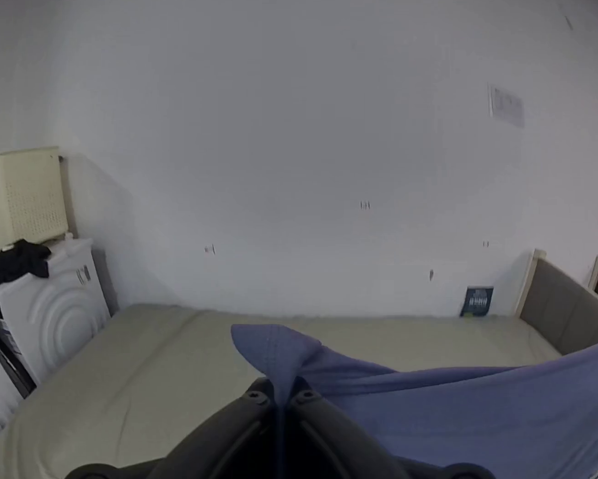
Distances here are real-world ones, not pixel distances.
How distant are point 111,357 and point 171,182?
74.6 cm

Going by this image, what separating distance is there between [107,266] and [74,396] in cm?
79.9

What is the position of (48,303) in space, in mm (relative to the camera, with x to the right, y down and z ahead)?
(-976, 224, 675)

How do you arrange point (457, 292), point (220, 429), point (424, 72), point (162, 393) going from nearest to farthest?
point (220, 429) → point (162, 393) → point (424, 72) → point (457, 292)

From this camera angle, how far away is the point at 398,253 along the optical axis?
1.049 metres

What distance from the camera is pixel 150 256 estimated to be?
1.108 metres

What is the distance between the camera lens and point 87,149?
0.962 m

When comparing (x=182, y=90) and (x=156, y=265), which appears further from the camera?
(x=156, y=265)

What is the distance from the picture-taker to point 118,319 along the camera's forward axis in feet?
3.041

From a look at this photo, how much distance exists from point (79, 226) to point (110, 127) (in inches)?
22.71

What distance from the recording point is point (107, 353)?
715mm

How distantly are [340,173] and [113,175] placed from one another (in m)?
1.026

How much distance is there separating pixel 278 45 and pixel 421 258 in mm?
1036

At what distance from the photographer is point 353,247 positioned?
1.051 metres

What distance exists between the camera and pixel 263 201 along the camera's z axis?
1.016 metres

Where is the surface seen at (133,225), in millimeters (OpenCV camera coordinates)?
(-776, -82, 1069)

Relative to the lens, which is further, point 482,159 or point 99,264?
point 99,264

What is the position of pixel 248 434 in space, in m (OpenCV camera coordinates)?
(-0.015, 0.060, 0.064)

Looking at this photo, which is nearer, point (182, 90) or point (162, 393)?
point (162, 393)

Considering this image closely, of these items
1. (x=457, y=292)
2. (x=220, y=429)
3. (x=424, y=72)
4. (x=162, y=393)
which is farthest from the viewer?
(x=457, y=292)

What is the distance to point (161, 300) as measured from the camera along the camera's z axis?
1.175 metres

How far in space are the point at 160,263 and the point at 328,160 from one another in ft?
2.909

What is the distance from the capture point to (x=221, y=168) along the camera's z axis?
98.5cm
